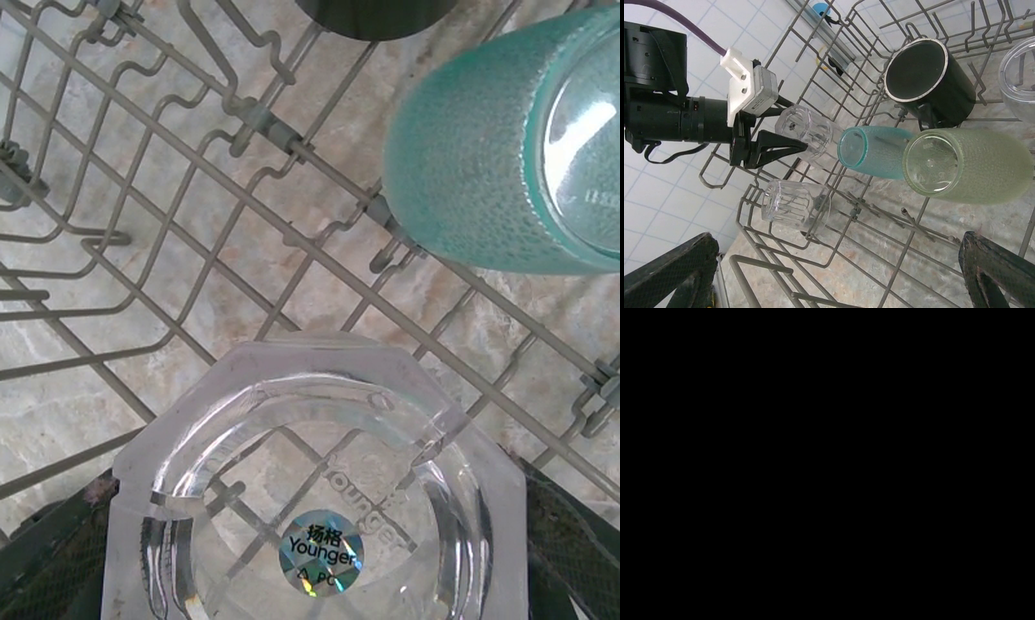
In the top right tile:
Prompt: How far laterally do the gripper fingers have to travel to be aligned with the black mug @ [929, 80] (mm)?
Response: 100 millimeters right

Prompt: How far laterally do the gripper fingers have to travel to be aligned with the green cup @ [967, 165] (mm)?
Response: 97 millimeters right

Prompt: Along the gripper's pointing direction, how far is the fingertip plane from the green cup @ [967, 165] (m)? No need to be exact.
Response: 0.09 meters

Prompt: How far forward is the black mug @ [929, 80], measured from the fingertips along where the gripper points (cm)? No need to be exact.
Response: 21 centimeters

